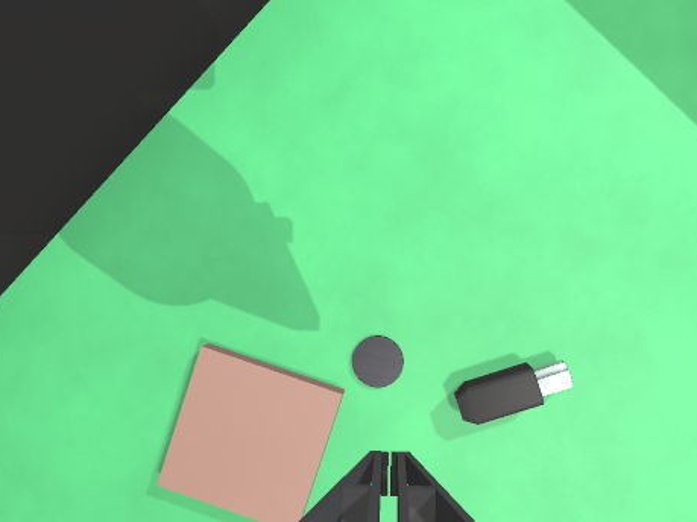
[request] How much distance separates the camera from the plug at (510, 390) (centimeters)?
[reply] Around 21.4 cm.
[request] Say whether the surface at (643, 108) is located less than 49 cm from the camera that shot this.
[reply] Yes.
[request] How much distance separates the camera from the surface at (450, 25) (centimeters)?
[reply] Around 23.4 cm.
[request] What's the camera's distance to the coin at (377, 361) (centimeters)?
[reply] Around 23.5 cm.
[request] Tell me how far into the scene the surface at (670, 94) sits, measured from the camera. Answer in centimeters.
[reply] Around 22.0 cm.
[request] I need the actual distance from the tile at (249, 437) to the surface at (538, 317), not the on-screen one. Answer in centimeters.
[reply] Around 14.6 cm.
